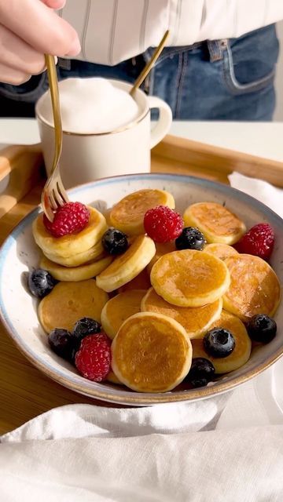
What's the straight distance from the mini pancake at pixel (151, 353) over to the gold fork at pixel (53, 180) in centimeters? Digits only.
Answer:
13
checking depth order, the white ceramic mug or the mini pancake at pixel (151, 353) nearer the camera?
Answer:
mini pancake
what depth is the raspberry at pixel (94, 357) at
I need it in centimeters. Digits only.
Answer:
43
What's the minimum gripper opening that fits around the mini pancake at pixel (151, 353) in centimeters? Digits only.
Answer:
4
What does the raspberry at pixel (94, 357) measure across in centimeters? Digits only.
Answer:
2
